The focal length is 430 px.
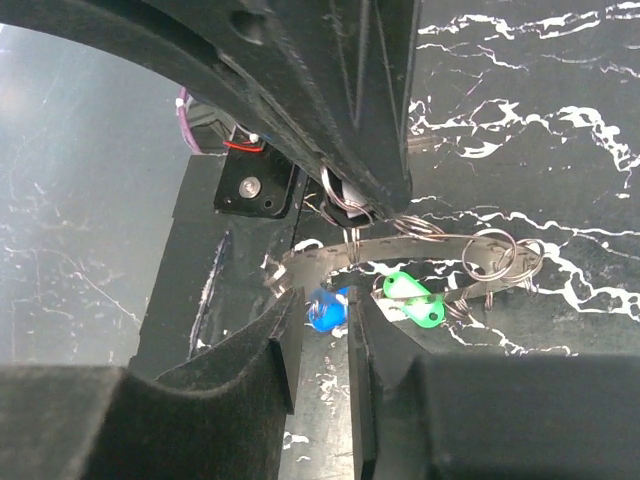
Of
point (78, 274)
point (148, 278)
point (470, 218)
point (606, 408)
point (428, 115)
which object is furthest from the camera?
point (78, 274)

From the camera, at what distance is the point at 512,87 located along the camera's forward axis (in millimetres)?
331

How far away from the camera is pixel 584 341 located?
0.849ft

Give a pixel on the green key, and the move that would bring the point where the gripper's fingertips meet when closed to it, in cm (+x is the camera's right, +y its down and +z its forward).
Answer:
(411,298), offset (6.4, 2.2, 15.3)

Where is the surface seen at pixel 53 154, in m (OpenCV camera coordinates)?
(-0.292, -0.094, 0.492)

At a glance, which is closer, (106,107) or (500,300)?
(500,300)

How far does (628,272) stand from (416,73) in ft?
0.733

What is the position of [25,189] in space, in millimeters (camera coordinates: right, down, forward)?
(-320, -55, 488)

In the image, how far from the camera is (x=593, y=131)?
0.979 feet

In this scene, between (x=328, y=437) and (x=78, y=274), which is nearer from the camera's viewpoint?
(x=328, y=437)

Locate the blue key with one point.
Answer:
(326,312)

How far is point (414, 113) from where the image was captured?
353 millimetres

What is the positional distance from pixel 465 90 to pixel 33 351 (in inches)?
17.50

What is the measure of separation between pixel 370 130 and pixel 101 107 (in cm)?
45.7

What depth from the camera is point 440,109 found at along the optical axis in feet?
1.137

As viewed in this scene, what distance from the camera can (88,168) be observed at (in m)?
0.464

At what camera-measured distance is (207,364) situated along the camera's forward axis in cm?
8.1

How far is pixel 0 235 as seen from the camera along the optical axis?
477mm

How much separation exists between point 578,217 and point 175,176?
343 mm
